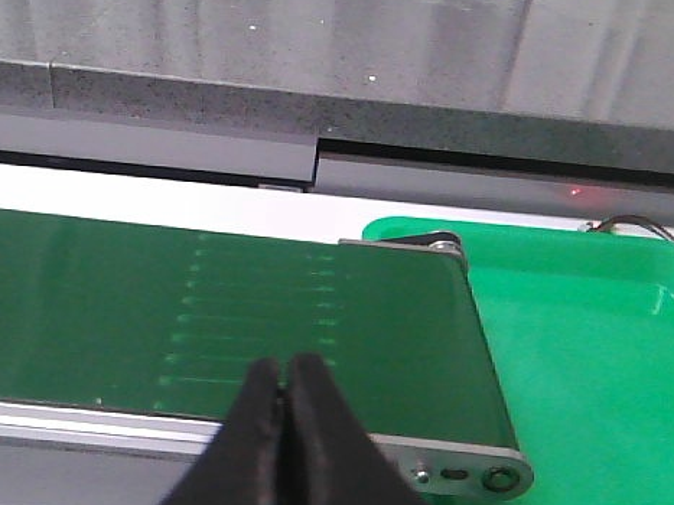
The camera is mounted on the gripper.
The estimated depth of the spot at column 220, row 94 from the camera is 57.4 cm.
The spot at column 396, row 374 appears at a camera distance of 34.9 cm.
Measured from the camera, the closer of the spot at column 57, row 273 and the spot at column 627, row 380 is the spot at column 57, row 273.
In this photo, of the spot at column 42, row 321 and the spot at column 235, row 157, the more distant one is the spot at column 235, row 157.
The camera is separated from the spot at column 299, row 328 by 36.8 cm.
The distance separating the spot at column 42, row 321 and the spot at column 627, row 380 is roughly 35.7 cm.
